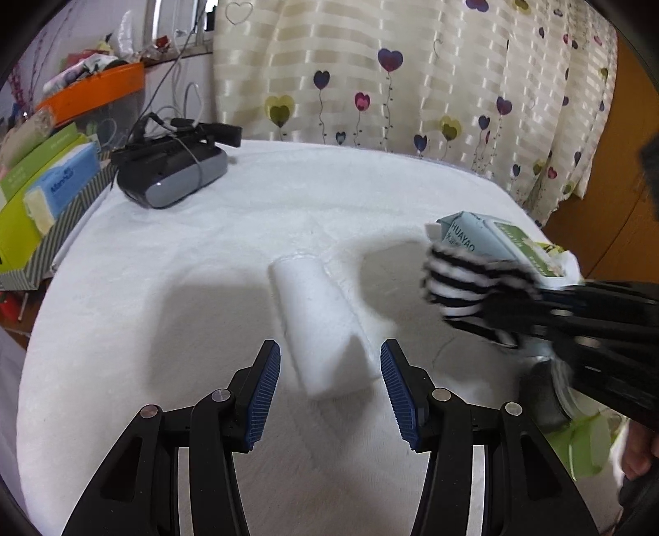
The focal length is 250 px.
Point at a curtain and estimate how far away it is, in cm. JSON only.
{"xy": [412, 70], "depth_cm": 41.9}
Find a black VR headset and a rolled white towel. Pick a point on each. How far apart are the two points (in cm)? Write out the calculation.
Black VR headset: pixel (173, 165), depth: about 22.0 cm
Rolled white towel: pixel (321, 326), depth: about 15.2 cm
Offset across the image: about 22.6 cm
Depth offset = 22.0 - 15.2 = 6.8 cm
Straight-line distance = sqrt(offset across the image^2 + depth offset^2) = sqrt(22.6^2 + 6.8^2) = 23.6 cm
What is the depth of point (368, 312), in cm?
19.0
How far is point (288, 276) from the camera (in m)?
0.172
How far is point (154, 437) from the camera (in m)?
0.051
